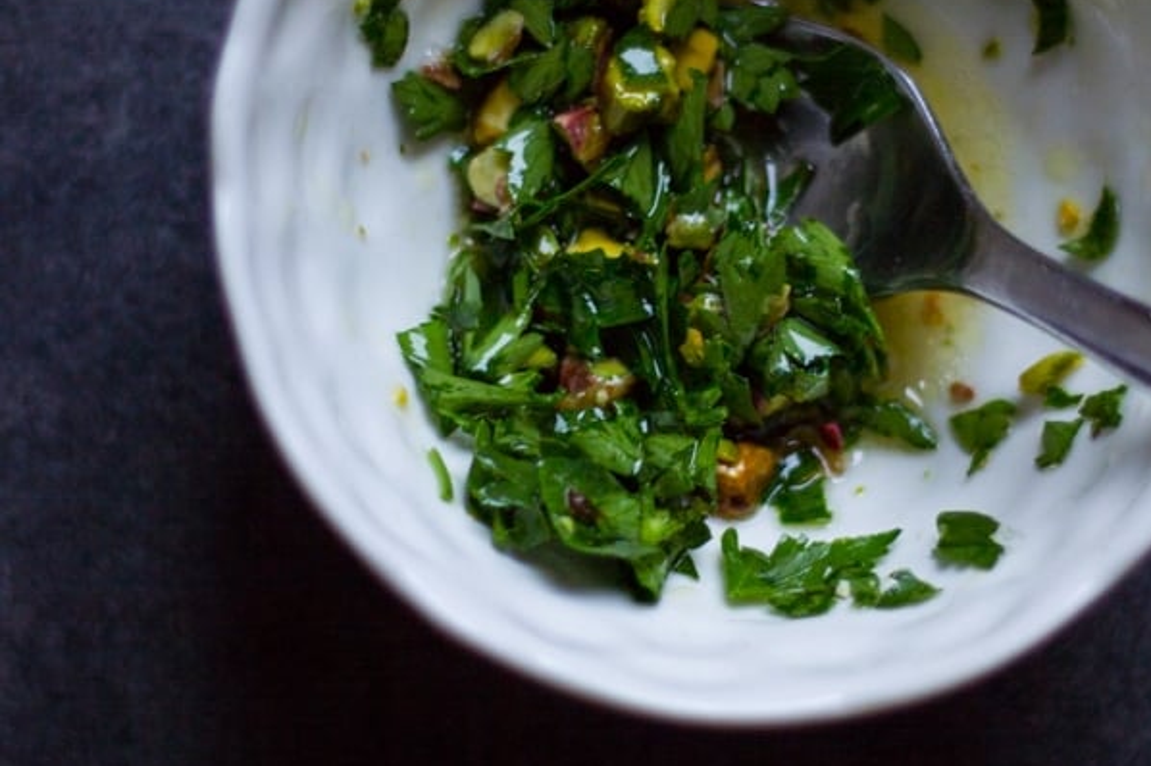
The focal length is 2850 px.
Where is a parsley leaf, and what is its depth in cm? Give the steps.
Pixel: (817, 574)
Opposite edges: (722, 568), (936, 589)
Apparent span = sqrt((936 - 722)**2 + (589 - 568)**2) = 215 px
True span ~ 2.2 cm
Distance from the camera = focal length * true span / apparent span = 2850 * 2.2 / 215 = 29.2 cm
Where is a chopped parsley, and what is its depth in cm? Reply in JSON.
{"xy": [655, 228], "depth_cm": 29.2}
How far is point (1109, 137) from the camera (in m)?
0.297
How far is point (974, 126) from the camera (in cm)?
30.7
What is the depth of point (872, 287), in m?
0.294
